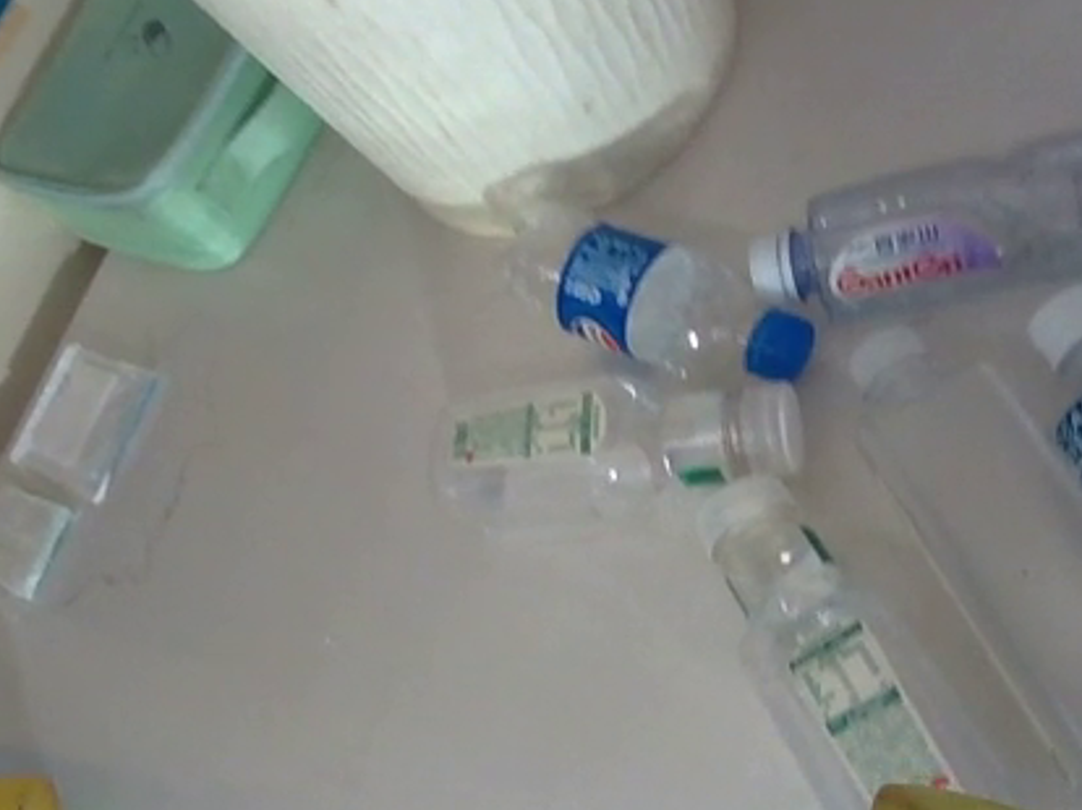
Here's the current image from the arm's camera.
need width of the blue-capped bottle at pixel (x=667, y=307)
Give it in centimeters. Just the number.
5.5
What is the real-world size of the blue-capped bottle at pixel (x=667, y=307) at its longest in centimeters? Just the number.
15.2
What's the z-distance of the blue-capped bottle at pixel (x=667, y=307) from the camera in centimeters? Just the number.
46.0
